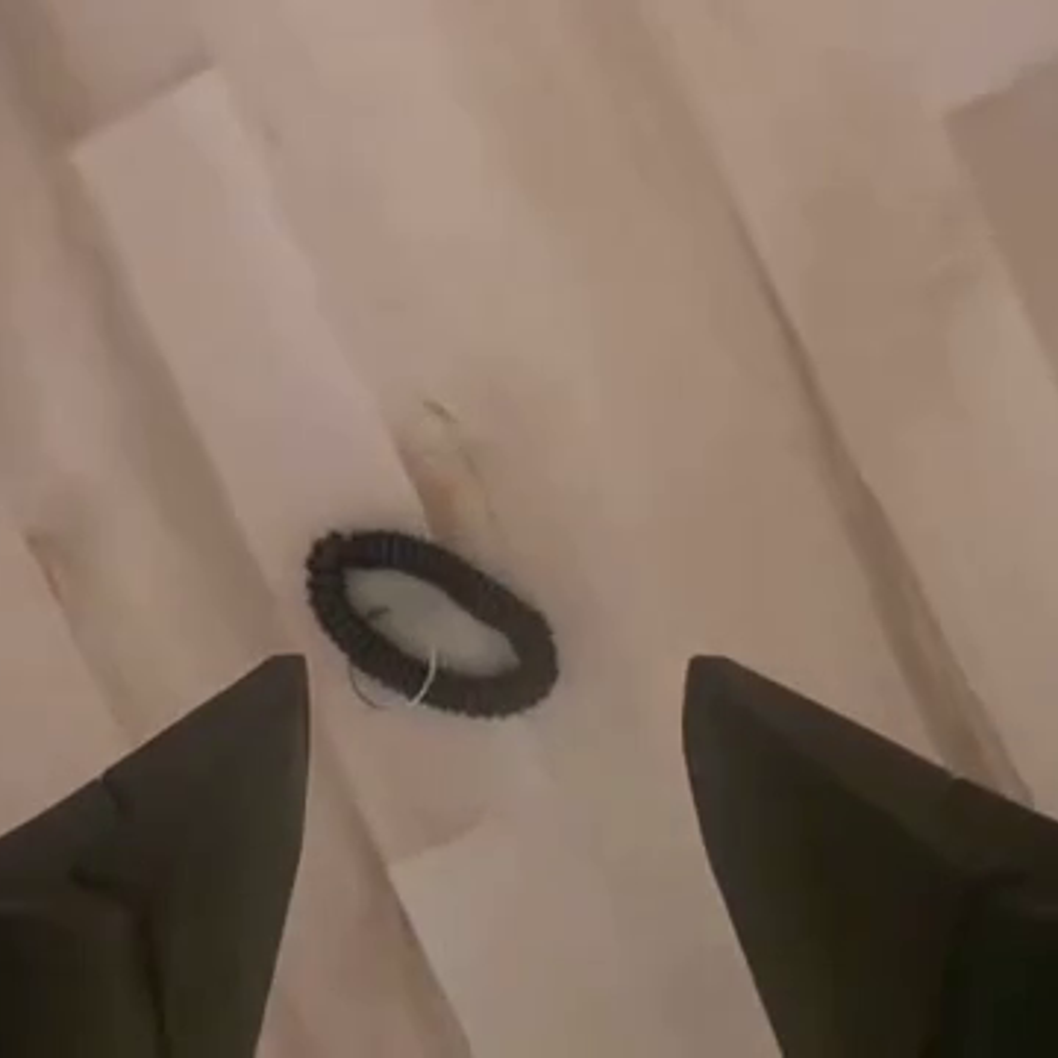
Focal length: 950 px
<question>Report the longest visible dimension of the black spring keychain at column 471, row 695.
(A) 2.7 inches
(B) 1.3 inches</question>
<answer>A</answer>
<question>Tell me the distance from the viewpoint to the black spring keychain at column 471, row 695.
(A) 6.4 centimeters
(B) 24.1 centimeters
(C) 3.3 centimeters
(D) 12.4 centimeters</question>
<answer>B</answer>
